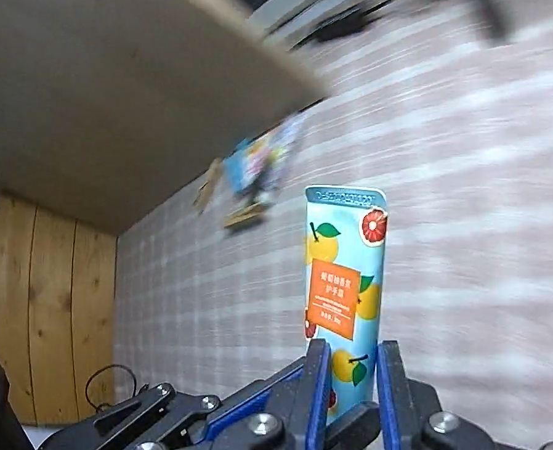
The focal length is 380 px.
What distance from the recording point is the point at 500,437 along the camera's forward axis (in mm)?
151

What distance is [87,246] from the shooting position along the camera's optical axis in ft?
2.064

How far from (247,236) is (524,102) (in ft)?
0.831

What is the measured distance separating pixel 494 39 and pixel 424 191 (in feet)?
0.369

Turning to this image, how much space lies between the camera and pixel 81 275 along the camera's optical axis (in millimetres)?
615

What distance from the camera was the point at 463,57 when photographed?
0.681ft

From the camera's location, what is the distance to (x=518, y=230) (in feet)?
0.549

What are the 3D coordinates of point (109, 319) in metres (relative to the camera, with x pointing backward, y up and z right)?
(-0.634, -0.163, -0.314)

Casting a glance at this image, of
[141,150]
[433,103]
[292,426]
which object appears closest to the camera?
[292,426]

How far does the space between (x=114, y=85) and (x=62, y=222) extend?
1.318ft

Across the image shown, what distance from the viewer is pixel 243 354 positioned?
0.326 metres

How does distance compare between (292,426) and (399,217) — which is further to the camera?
(399,217)

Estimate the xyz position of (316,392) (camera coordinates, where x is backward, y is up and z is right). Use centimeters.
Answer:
(-8.7, -4.2, 0.9)

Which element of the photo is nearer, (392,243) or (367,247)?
(367,247)

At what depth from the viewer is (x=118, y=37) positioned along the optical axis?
0.815 ft

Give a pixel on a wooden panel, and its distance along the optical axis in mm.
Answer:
(50, 304), 565 mm

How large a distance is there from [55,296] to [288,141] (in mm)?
512

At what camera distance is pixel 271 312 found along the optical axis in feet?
1.003

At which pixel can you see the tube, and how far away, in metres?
(346,267), 0.113 metres
